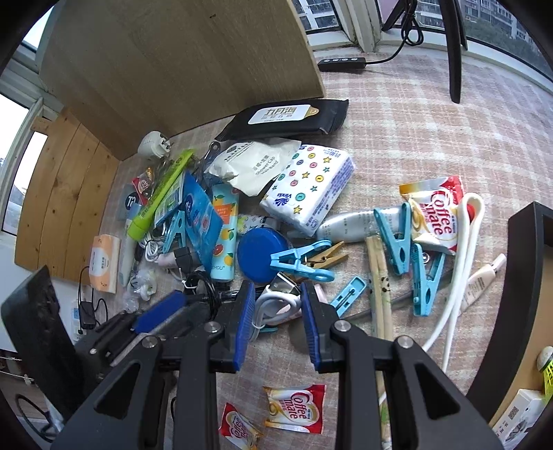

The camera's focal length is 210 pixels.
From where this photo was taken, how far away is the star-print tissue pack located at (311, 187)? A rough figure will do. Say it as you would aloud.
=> one hundred fifty-eight millimetres
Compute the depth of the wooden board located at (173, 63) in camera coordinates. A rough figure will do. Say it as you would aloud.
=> one hundred ninety-five millimetres
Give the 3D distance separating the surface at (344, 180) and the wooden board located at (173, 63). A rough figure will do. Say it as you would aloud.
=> two hundred seventy-three millimetres
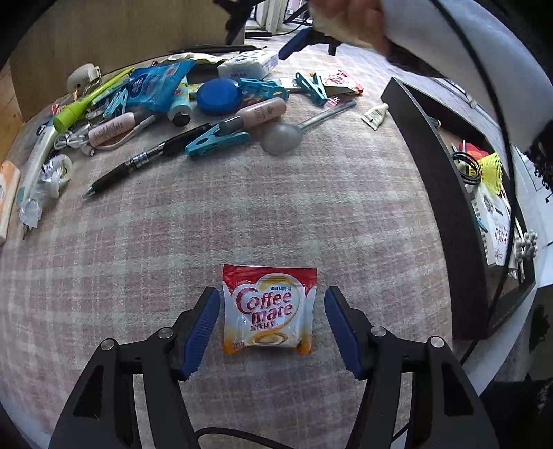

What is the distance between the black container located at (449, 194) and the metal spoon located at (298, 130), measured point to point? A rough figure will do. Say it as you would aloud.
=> one hundred seventy-five millimetres
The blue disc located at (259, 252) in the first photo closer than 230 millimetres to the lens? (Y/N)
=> Y
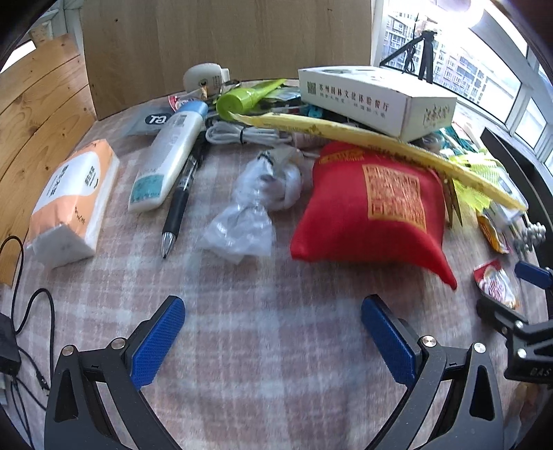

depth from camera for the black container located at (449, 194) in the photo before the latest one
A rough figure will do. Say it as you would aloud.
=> one hundred sixty-four millimetres
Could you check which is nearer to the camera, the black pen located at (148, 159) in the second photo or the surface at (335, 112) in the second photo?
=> the black pen located at (148, 159) in the second photo
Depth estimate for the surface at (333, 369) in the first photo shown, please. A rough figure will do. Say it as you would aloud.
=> sixty-three millimetres
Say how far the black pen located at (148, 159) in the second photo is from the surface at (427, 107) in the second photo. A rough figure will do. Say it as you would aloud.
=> four hundred twelve millimetres
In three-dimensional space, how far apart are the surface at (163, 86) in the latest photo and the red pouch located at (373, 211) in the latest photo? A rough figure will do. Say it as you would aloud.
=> three hundred ninety-five millimetres
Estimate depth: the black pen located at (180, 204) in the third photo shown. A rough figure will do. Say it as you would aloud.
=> one hundred forty-one millimetres
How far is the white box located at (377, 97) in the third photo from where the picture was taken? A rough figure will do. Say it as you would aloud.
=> one hundred seven millimetres
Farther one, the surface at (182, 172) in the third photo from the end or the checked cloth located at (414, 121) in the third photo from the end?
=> the surface at (182, 172) in the third photo from the end
